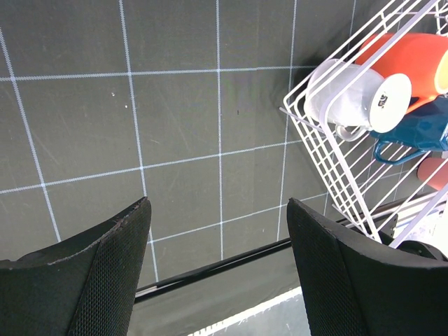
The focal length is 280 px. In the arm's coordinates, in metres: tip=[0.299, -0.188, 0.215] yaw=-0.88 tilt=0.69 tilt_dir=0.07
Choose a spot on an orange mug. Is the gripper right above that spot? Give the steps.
Orange mug: pixel (418, 56)
Spot straight below the gripper: (144, 133)
Error right in the picture ≈ 0.302 m
Error up in the picture ≈ 0.088 m
Picture right, in the arm's axes = (cos(yaw), sin(yaw)) = (cos(-0.88), sin(-0.88)) = (0.637, -0.771)
Picture up, in the arm's axes = (-sin(yaw), cos(yaw)) = (0.771, 0.637)
Move = error right * picture right + error up * picture up = 0.302 * (0.637, -0.771) + 0.088 * (0.771, 0.637) = (0.260, -0.177) m
New position = tip + move = (0.299, -0.188) + (0.260, -0.177) = (0.559, -0.365) m
Length of the move = sqrt(0.260^2 + (-0.177)^2) = 0.315 m
Lined up (within 0.02 m)? 0.315 >= 0.02, so no
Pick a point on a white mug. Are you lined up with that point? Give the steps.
White mug: pixel (374, 104)
Spot straight below the gripper: (144, 133)
Error right in the picture ≈ 0.222 m
Error up in the picture ≈ 0.036 m
Picture right, in the arm's axes = (cos(yaw), sin(yaw)) = (cos(-0.88), sin(-0.88)) = (0.637, -0.771)
Picture up, in the arm's axes = (-sin(yaw), cos(yaw)) = (0.771, 0.637)
Move = error right * picture right + error up * picture up = 0.222 * (0.637, -0.771) + 0.036 * (0.771, 0.637) = (0.169, -0.148) m
New position = tip + move = (0.299, -0.188) + (0.169, -0.148) = (0.468, -0.336) m
Length of the move = sqrt(0.169^2 + (-0.148)^2) = 0.225 m
Lined up (within 0.02 m)? 0.225 >= 0.02, so no
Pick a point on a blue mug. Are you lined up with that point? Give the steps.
Blue mug: pixel (422, 129)
Spot straight below the gripper: (144, 133)
Error right in the picture ≈ 0.346 m
Error up in the picture ≈ -0.003 m
Picture right, in the arm's axes = (cos(yaw), sin(yaw)) = (cos(-0.88), sin(-0.88)) = (0.637, -0.771)
Picture up, in the arm's axes = (-sin(yaw), cos(yaw)) = (0.771, 0.637)
Move = error right * picture right + error up * picture up = 0.346 * (0.637, -0.771) + (-0.003) * (0.771, 0.637) = (0.218, -0.269) m
New position = tip + move = (0.299, -0.188) + (0.218, -0.269) = (0.517, -0.457) m
Length of the move = sqrt(0.218^2 + (-0.269)^2) = 0.346 m
Lined up (within 0.02 m)? 0.346 >= 0.02, so no
